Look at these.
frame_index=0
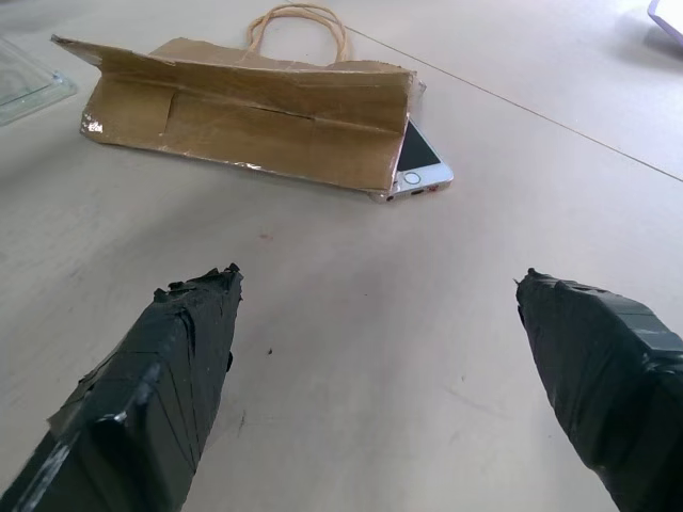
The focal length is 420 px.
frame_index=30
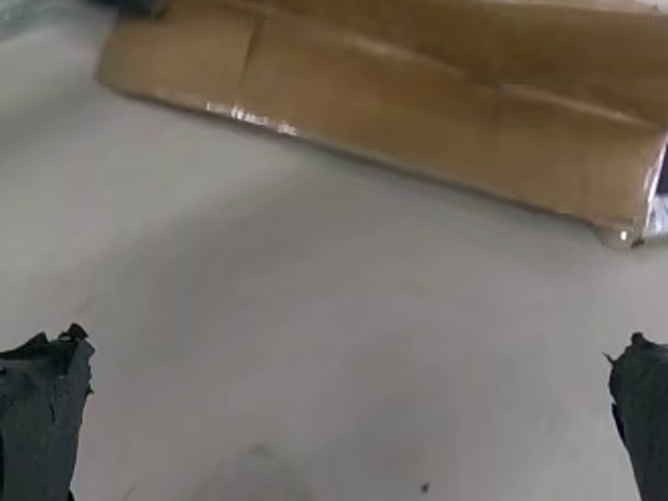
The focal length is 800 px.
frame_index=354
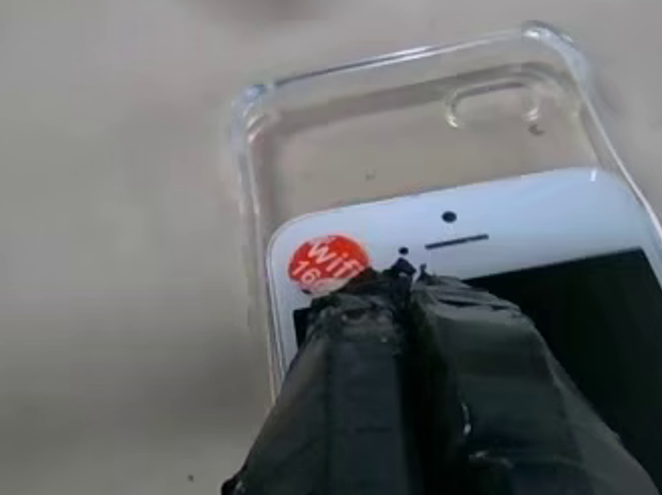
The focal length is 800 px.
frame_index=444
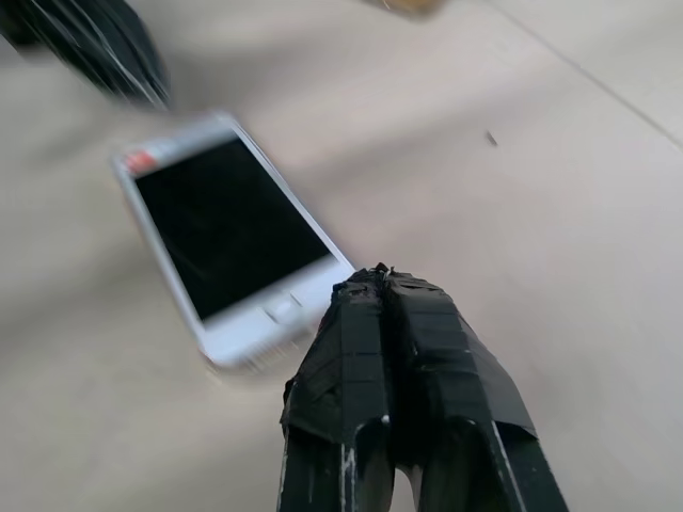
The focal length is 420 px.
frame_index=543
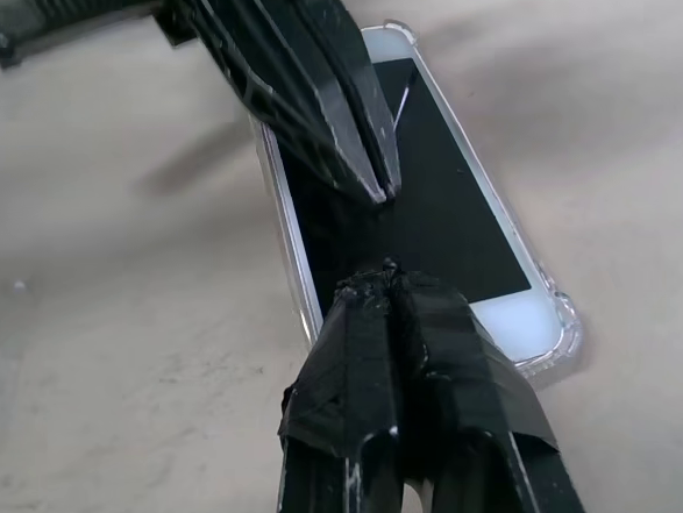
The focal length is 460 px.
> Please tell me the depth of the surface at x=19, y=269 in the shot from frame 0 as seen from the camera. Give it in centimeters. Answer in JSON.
{"answer_cm": 21.1}
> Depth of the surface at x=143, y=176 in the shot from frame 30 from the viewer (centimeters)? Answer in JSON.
{"answer_cm": 26.5}
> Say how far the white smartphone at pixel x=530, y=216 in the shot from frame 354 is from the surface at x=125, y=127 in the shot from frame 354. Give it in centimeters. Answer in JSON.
{"answer_cm": 6.9}
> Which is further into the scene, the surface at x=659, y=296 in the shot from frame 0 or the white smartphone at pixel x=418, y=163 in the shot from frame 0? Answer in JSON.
{"answer": "white smartphone at pixel x=418, y=163 in the shot from frame 0"}
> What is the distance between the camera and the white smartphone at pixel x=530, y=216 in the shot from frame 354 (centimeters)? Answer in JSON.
{"answer_cm": 11.9}
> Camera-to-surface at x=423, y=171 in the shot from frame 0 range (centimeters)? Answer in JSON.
{"answer_cm": 25.8}
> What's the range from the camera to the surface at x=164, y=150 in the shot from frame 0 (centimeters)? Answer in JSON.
{"answer_cm": 26.0}
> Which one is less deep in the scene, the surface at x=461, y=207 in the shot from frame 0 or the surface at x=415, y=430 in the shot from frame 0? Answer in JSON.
{"answer": "surface at x=415, y=430 in the shot from frame 0"}
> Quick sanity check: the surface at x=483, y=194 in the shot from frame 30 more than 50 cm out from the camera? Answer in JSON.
{"answer": false}
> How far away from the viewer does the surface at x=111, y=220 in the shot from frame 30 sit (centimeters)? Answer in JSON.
{"answer_cm": 25.0}
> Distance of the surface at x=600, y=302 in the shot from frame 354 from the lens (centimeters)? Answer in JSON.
{"answer_cm": 11.3}
